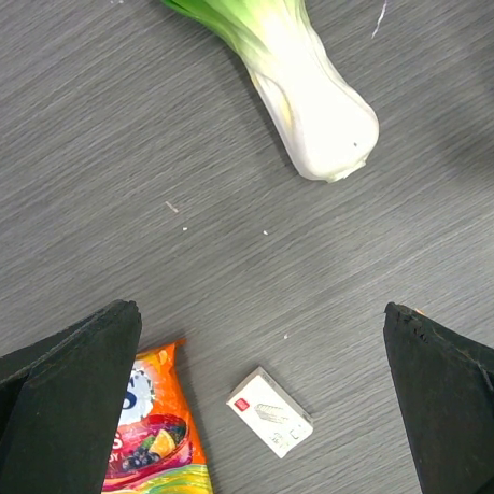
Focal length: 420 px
Q: Are the gripper fingertips closer than 9cm to the snack packet?
A: no
